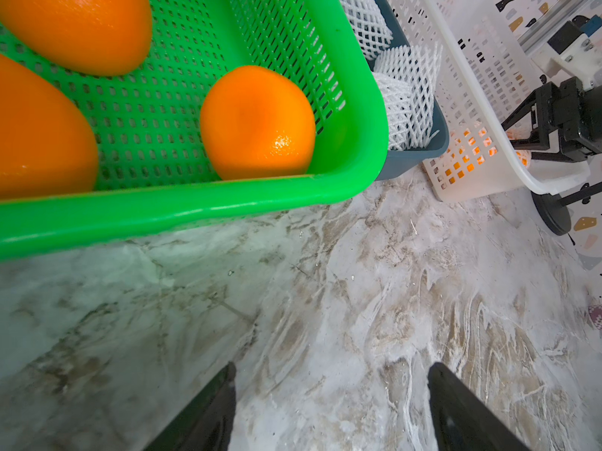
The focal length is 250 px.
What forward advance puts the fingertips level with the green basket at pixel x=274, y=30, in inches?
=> Approximately 7.0 in.
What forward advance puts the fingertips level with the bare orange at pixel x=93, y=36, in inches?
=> Approximately 4.1 in.
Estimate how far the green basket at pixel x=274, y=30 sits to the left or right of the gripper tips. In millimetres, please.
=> Probably 44 mm left.
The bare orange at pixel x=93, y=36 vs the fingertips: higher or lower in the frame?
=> The bare orange at pixel x=93, y=36 is higher in the frame.
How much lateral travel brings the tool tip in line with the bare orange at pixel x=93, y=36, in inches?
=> Probably 5.0 in left.
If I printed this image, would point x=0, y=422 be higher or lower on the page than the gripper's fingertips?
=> In the image, point x=0, y=422 appears lower than the gripper's fingertips.
